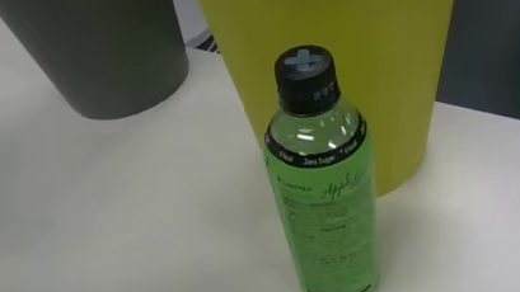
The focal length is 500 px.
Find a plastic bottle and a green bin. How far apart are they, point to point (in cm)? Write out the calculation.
Plastic bottle: pixel (324, 215), depth: about 28.7 cm
Green bin: pixel (253, 24), depth: about 30.7 cm
Offset in the image plane: about 12.5 cm
Depth offset = 30.7 - 28.7 = 2.0 cm
Total distance = sqrt(offset in the image plane^2 + depth offset^2) = sqrt(12.5^2 + 2.0^2) = 12.7 cm
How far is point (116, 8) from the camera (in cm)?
48.3
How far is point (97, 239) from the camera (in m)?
0.47
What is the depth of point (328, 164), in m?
0.26
